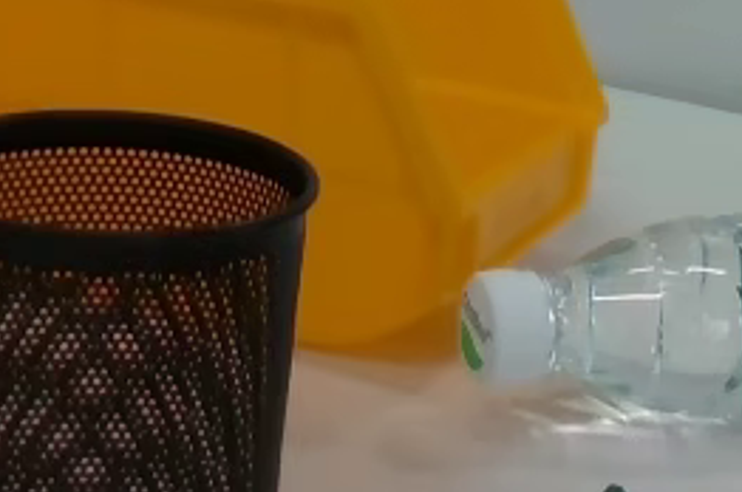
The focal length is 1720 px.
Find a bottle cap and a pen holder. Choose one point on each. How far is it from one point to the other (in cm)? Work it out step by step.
Bottle cap: pixel (508, 315), depth ~ 47.4 cm
Pen holder: pixel (97, 267), depth ~ 32.3 cm
Gap across the image ~ 7.4 cm
Depth gap = 47.4 - 32.3 = 15.1 cm
Total distance = sqrt(gap across the image**2 + depth gap**2) = sqrt(7.4**2 + 15.1**2) = 16.8 cm
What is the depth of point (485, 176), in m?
0.525
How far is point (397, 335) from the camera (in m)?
0.535
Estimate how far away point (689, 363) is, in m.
0.485
